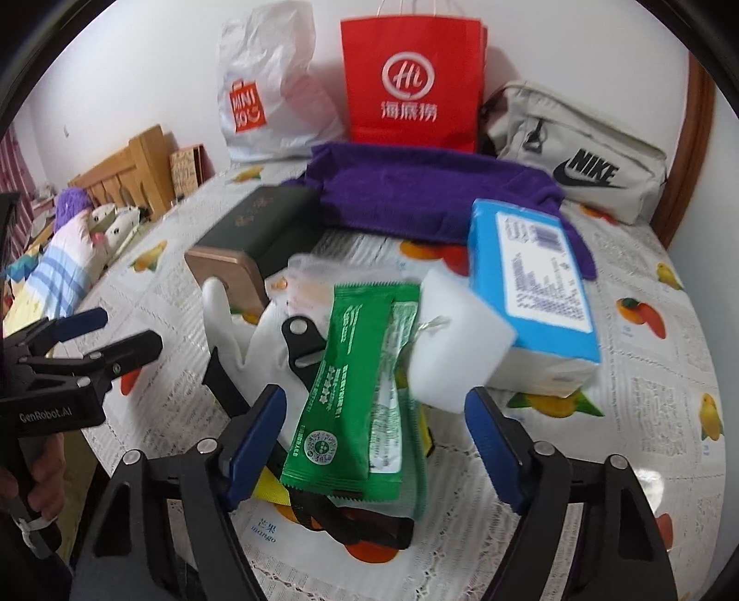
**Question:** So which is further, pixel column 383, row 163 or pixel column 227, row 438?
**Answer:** pixel column 383, row 163

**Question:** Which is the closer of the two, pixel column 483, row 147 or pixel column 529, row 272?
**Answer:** pixel column 529, row 272

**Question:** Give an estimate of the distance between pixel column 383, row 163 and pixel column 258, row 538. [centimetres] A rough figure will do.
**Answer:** approx. 48 centimeters

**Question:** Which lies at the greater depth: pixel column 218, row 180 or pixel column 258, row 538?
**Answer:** pixel column 218, row 180

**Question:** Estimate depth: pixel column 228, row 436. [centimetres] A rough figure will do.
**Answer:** approx. 7 centimeters

